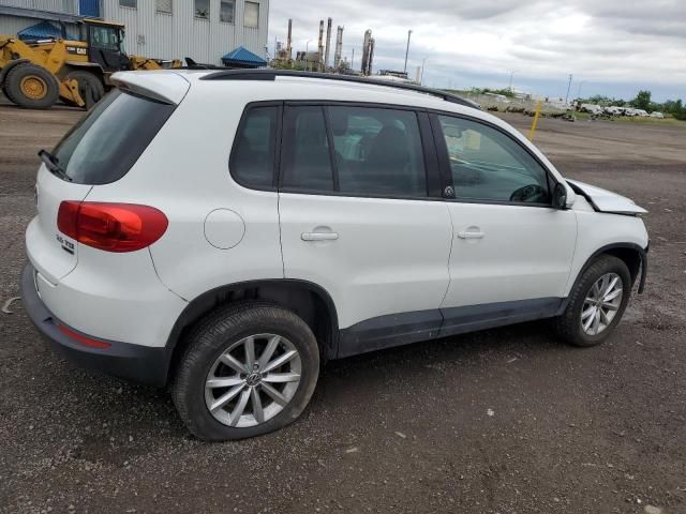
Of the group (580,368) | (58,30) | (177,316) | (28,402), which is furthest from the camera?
(58,30)

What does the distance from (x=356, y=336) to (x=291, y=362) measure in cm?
40

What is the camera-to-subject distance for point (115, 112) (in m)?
2.86

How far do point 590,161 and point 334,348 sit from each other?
53.6 ft

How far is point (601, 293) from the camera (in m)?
4.35

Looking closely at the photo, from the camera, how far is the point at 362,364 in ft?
12.7

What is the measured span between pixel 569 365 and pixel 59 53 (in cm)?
1974

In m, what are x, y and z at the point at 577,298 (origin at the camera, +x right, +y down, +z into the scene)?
(1.71, 0.30, 4.17)

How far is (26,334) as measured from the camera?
12.4ft

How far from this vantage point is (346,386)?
3578 mm

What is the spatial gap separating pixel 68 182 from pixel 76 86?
18413 mm

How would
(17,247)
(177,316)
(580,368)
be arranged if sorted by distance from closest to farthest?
(177,316) < (580,368) < (17,247)

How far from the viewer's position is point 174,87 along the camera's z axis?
2.68m

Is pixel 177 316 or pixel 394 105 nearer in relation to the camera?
pixel 177 316

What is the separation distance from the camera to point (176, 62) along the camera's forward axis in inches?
855

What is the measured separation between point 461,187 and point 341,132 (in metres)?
0.86

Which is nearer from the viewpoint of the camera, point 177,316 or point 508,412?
point 177,316

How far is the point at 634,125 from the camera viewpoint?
44219 millimetres

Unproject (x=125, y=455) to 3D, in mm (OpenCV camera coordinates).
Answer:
(-1056, 967, 2773)

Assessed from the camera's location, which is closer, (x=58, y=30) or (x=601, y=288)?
(x=601, y=288)

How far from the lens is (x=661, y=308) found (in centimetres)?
540

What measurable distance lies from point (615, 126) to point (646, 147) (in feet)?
56.2

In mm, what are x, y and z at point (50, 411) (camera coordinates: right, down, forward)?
(-1550, 822, 3025)
